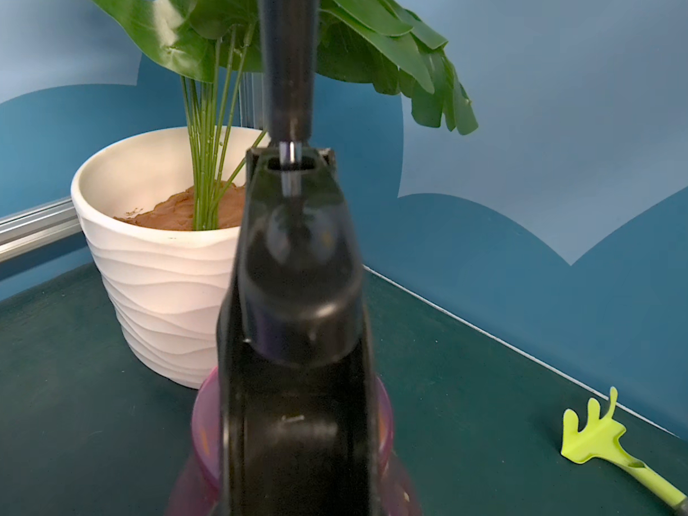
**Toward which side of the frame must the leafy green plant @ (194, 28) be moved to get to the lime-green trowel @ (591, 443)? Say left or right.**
Right.

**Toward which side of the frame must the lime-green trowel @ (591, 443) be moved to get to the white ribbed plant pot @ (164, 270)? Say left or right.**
Left.

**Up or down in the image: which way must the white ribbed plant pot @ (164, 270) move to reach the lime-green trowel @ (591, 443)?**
Down.

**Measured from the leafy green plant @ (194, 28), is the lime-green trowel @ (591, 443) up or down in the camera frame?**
Down.

